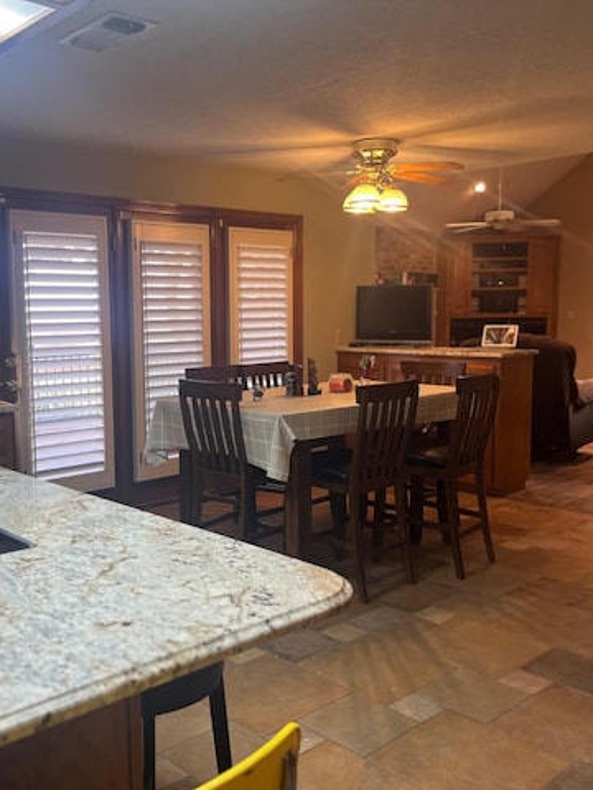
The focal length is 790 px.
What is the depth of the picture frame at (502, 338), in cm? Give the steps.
Opposite edges: (482, 335), (518, 337)
Real size ≈ 28.1 cm
Apparent size = √((518 - 482)² + (337 - 335)²) = 36 px
Depth = focal length × real size / apparent size = 790 × 28.1 / 36 = 616.6 cm
